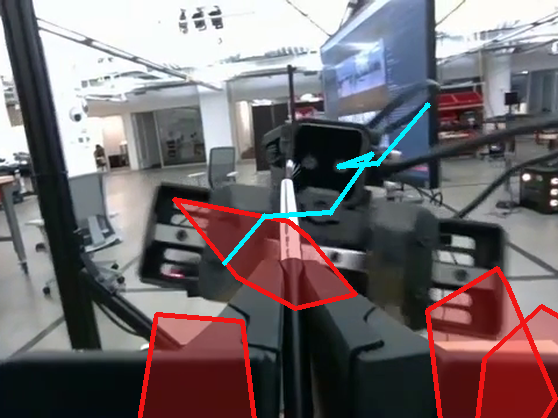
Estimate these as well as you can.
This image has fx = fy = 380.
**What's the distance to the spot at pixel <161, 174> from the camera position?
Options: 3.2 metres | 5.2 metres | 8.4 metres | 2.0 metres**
5.2 metres

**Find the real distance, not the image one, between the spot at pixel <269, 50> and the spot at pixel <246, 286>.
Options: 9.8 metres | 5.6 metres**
5.6 metres

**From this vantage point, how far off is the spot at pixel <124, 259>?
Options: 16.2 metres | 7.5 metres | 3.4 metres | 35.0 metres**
3.4 metres

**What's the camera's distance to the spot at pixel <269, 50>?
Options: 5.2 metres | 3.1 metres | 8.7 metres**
5.2 metres

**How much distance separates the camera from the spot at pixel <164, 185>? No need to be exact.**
0.2 metres

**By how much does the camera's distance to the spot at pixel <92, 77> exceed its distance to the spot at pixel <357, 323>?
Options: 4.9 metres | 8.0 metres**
4.9 metres

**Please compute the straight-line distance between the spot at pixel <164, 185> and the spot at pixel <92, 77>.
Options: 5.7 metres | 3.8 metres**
5.7 metres

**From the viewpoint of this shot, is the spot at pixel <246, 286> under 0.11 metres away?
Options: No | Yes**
Yes

